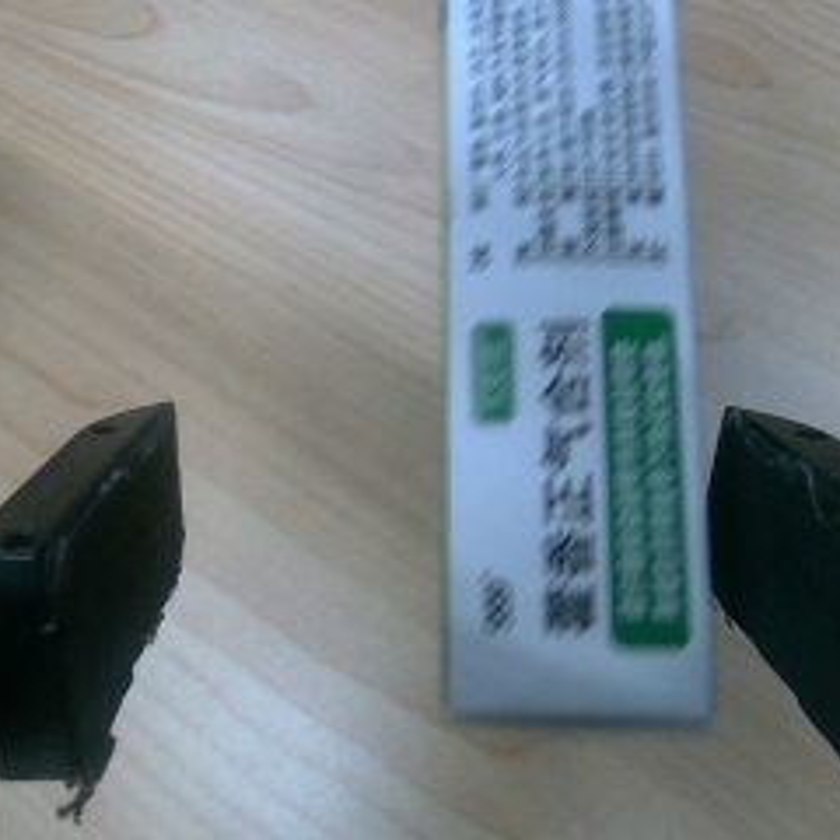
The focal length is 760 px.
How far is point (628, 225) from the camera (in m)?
0.084
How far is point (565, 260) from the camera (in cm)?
8.5
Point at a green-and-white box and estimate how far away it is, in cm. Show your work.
Position in the image: (575, 544)
Edge pixels: (450, 361), (695, 359)
Size in pixels = sqrt((695 - 450)^2 + (361 - 359)^2) = 245 px
True size: about 2.6 cm
Depth = focal length * true size / size in pixels = 760 * 2.6 / 245 = 8.1 cm
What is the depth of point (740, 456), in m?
0.091
